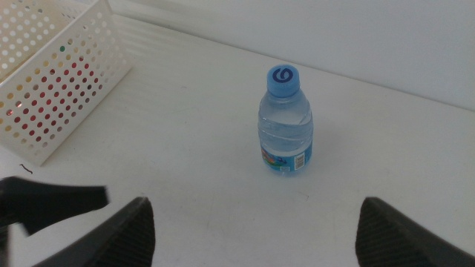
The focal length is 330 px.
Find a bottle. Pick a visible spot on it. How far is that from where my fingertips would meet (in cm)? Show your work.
Where the fingertips would meet: at (253, 225), depth ≈ 11.9 cm
Bottle: at (286, 122), depth ≈ 34.8 cm
Ahead = object depth − fingertip depth = 34.8 − 11.9 = 22.9 cm
Right of the fingertips ≈ 4.8 cm
Down from the fingertips ≈ -4.5 cm
Distance = √(ahead² + right² + down²) = √(22.9² + 4.8² + (-4.5)²) = 23.8 cm
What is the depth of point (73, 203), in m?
0.27
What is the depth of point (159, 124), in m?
0.52
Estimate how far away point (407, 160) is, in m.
0.43
